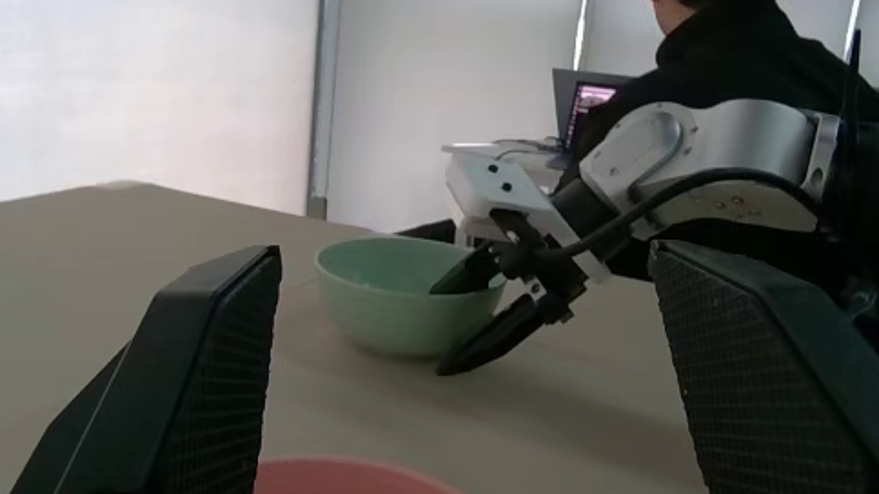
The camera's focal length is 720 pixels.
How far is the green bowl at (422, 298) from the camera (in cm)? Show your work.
Real size: about 11.4 cm
Opposite edges: (321, 292), (497, 304)
Apparent size = sqrt((497 - 321)^2 + (304 - 292)^2) = 176 px
Depth = focal length * real size / apparent size = 720 * 11.4 / 176 = 46.6 cm
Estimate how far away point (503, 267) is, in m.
0.391
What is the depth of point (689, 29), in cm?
94.0
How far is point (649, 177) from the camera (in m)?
0.365
